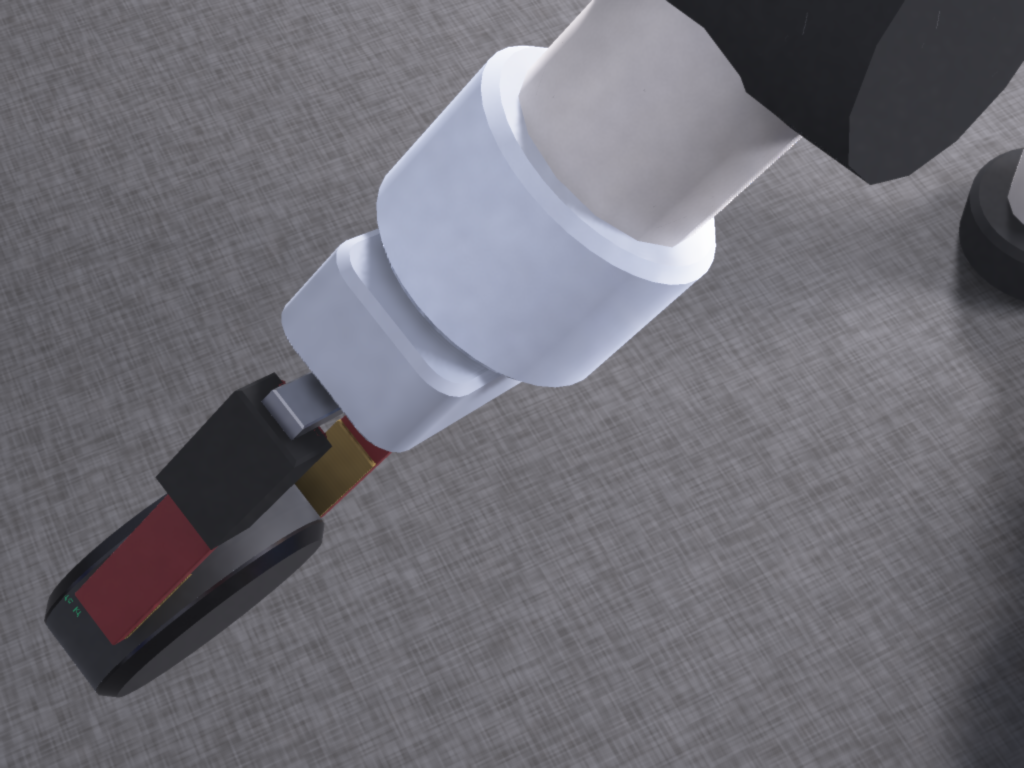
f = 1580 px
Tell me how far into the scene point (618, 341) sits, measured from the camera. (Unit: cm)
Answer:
37.6 cm
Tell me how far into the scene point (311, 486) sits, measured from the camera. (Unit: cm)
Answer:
50.8 cm
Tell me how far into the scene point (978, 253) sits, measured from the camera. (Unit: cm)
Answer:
84.7 cm
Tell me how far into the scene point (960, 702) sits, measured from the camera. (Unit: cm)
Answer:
71.0 cm
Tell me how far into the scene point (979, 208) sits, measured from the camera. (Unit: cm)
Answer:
84.2 cm
